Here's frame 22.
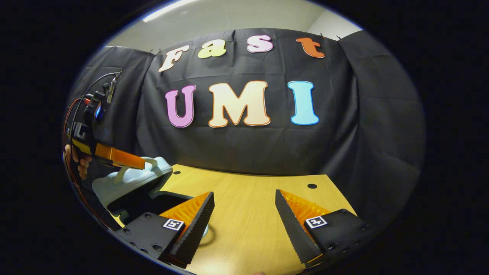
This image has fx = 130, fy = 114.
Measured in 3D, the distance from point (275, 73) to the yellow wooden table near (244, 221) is 86 cm.
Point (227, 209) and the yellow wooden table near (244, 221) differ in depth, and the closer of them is the yellow wooden table near (244, 221).
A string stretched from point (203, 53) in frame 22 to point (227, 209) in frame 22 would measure 113 cm.
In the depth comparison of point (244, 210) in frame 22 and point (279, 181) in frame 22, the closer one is point (244, 210) in frame 22.
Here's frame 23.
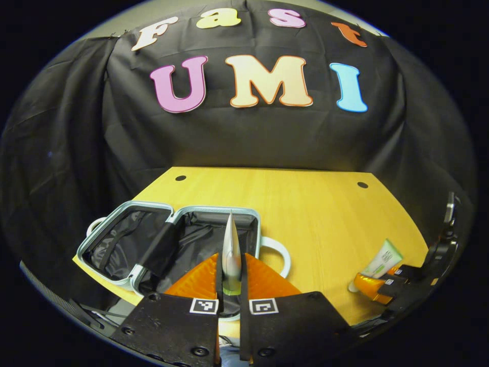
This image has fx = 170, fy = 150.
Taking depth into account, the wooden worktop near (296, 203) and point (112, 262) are 59 cm apart.
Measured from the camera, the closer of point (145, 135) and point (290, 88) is point (290, 88).
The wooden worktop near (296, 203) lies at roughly 53 cm from the camera.
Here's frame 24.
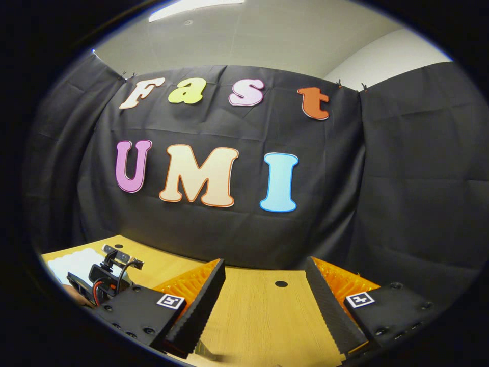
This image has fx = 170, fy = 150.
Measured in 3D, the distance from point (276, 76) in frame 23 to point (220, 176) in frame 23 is 56 cm.
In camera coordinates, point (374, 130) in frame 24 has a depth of 68 cm.
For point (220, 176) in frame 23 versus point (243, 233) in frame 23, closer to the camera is point (243, 233) in frame 23.
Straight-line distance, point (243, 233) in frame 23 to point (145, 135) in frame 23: 77 cm.
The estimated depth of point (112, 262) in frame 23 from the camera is 26 cm.
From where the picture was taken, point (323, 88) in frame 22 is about 59 cm away.
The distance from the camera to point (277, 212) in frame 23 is 49 cm.
